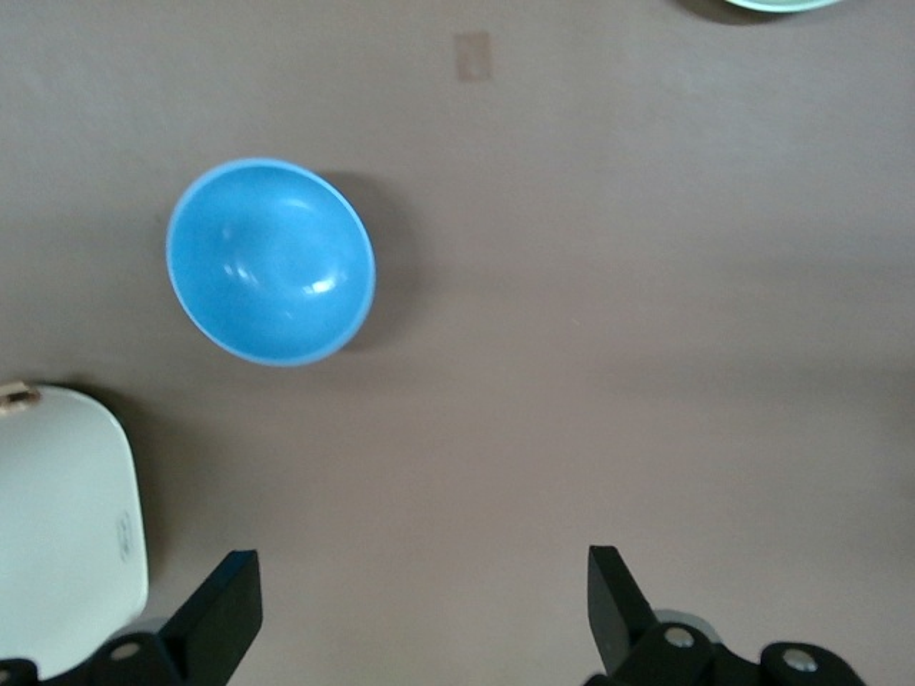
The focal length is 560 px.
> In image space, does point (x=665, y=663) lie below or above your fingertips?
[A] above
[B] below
[B] below
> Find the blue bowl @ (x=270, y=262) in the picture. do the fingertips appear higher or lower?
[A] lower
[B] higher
[A] lower
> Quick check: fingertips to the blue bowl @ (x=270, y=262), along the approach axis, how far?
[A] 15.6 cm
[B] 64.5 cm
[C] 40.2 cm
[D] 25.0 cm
[D] 25.0 cm
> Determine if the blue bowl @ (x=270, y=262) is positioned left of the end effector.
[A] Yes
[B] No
[A] Yes
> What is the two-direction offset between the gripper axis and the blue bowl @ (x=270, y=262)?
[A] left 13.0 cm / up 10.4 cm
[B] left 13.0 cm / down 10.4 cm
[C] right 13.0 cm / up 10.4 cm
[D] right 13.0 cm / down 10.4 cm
[A] left 13.0 cm / up 10.4 cm
